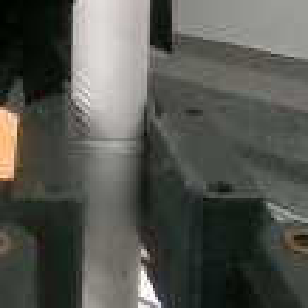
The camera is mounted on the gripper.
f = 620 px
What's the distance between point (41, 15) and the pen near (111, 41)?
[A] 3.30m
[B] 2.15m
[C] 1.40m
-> C
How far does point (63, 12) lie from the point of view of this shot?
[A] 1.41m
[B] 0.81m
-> A
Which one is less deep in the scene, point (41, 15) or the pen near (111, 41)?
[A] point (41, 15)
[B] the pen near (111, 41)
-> B
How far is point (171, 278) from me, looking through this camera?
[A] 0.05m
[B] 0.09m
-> B
